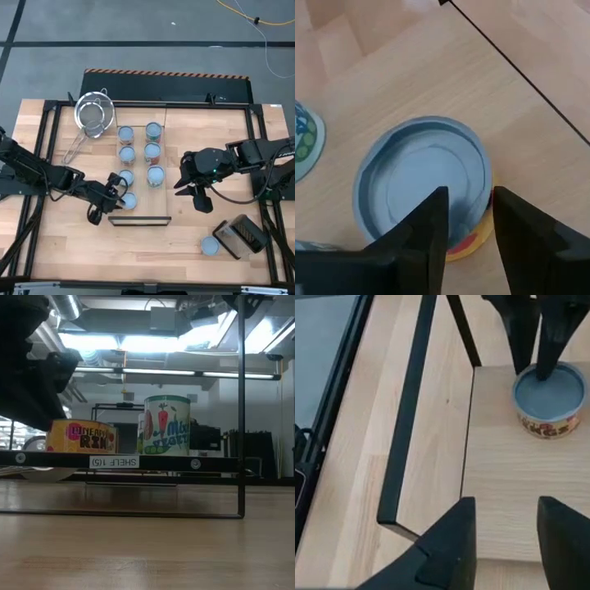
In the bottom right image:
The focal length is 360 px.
more distant: the spot at (323, 585) or the spot at (540, 415): the spot at (323, 585)
the light wood shelf at (588, 482) camera depth: 0.30 meters
farther object (the spot at (304, 583) | the spot at (460, 366)): the spot at (460, 366)
the spot at (525, 433) camera depth: 0.33 meters
the spot at (501, 415) → the light wood shelf at (588, 482) length: 0.10 meters
camera depth of the spot at (501, 415): 0.35 meters
lens-to-spot at (501, 420) distance: 0.35 meters
point-to-point distance the spot at (540, 415)–the spot at (304, 583): 0.29 meters
